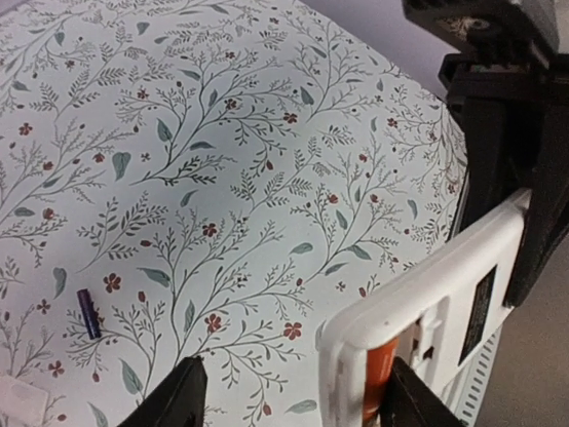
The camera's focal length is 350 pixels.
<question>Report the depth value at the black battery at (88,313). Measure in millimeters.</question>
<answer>About 256 mm from the camera.</answer>
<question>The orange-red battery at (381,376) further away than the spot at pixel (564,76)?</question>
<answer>no</answer>
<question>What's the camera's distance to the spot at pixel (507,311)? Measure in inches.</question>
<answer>5.0 in or so.</answer>
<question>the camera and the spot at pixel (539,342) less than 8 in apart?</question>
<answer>no</answer>
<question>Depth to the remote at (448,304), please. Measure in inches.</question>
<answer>That's 3.4 in.</answer>
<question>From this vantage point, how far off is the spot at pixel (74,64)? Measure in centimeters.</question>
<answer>That's 35.5 cm.</answer>
